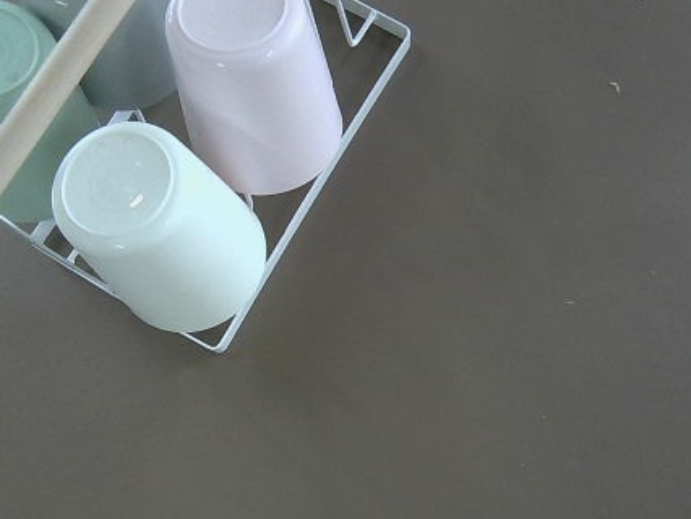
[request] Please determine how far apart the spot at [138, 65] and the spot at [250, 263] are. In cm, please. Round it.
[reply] 11 cm
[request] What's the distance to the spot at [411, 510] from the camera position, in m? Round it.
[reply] 0.41 m
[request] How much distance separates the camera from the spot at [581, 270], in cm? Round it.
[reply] 44 cm
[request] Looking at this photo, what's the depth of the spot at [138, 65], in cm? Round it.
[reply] 36 cm
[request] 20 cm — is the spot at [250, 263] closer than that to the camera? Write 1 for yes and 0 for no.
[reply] 0
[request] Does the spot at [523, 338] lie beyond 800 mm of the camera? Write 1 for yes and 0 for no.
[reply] 0
